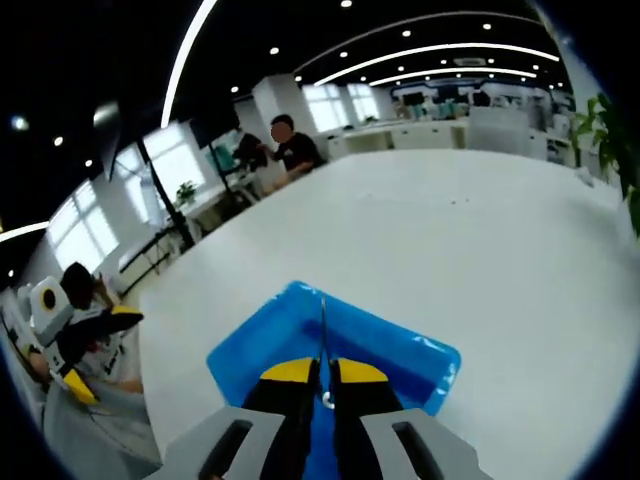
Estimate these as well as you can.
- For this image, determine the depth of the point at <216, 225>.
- Somewhere near 2.44m.
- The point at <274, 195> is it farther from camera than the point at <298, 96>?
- no
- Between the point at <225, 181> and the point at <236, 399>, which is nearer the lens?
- The point at <236, 399>.
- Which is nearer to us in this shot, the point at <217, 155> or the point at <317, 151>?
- Looks like the point at <217, 155>.
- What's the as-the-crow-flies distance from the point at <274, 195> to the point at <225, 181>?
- I get 1.10m.
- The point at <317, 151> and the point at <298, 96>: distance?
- My estimate is 2.23m.
